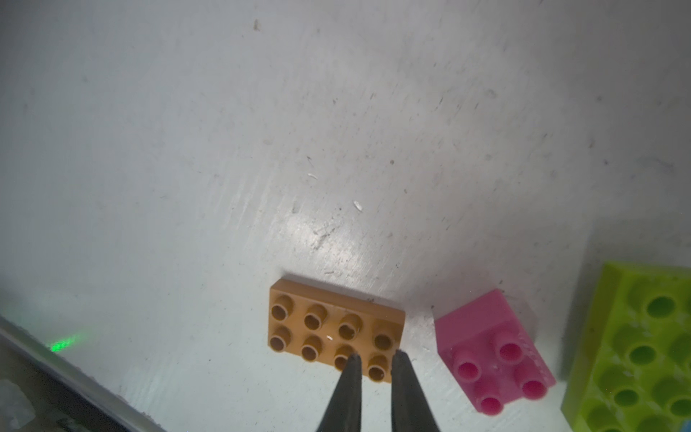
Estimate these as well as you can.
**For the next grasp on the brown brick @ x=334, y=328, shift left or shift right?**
left

